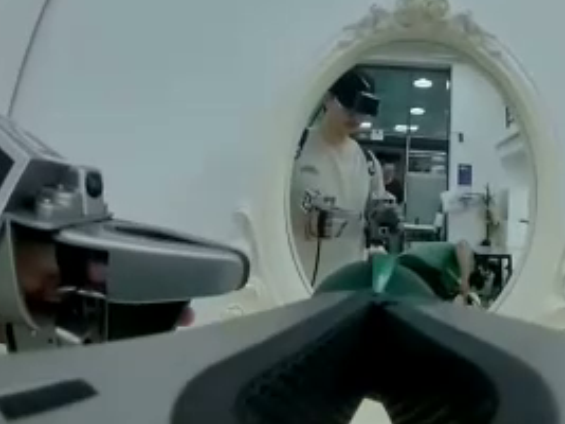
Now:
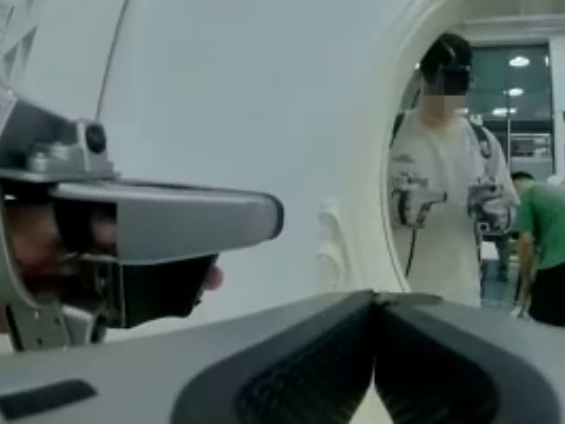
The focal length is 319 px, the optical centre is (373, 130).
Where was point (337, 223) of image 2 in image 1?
[249, 223]
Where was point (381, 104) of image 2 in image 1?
[291, 121]
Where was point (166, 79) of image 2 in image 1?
[88, 77]
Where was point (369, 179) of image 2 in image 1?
[276, 185]
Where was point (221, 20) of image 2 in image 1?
[150, 28]
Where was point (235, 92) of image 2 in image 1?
[159, 99]
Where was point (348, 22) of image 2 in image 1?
[267, 52]
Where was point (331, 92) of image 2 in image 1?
[247, 111]
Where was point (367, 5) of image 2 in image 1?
[285, 40]
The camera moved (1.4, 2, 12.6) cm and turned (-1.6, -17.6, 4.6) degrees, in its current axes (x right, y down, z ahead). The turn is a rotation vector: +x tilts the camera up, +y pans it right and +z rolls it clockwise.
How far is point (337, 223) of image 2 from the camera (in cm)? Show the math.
Match in image 1: (249, 223)
Lens distortion: too large to triangulate
Estimated depth ≈ 44.0 cm
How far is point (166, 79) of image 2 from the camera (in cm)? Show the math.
Match in image 1: (88, 77)
Lens distortion: too large to triangulate
Estimated depth ≈ 72.7 cm
